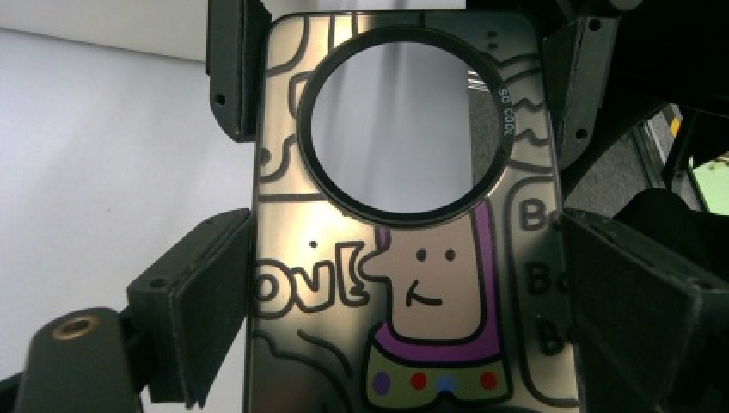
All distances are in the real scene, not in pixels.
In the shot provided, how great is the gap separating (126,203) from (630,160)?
1355mm

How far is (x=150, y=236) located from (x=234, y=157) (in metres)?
0.06

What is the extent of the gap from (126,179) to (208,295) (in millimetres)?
172

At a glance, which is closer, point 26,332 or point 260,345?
point 260,345

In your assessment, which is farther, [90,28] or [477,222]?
[90,28]

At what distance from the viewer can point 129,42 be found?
236mm

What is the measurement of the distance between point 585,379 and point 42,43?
1.093 ft

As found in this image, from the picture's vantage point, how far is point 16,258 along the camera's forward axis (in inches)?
6.89

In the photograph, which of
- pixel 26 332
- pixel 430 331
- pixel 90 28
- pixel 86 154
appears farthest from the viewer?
pixel 90 28

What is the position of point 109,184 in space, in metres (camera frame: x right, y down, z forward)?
(-0.138, -0.012, 0.199)

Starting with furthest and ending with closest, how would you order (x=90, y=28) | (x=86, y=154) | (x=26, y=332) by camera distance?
(x=90, y=28) → (x=86, y=154) → (x=26, y=332)

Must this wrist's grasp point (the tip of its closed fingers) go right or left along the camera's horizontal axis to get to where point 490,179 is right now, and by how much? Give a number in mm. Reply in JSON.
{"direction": "right", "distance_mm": 20}

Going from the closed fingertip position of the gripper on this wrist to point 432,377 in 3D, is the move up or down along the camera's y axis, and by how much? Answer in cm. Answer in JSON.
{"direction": "down", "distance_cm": 2.9}

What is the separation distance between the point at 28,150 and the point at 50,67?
0.209 feet

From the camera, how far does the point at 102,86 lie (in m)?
0.23

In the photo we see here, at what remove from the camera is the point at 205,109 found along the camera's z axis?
232mm

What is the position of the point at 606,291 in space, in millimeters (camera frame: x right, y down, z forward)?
(45, 16, 69)

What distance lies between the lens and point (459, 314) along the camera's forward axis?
8.1cm

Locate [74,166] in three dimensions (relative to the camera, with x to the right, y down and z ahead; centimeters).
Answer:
(-15.8, -2.2, 20.2)

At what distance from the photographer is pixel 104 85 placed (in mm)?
230

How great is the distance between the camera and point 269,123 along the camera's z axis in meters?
0.09

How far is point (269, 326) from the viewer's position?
82 millimetres

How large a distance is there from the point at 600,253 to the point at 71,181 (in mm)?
239

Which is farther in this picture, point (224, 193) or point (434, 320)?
point (224, 193)

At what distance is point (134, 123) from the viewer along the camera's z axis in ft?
0.72

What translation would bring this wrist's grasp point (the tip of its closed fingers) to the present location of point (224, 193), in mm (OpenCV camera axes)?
(-87, -15, 93)

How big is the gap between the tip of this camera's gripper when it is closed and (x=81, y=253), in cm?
16.3
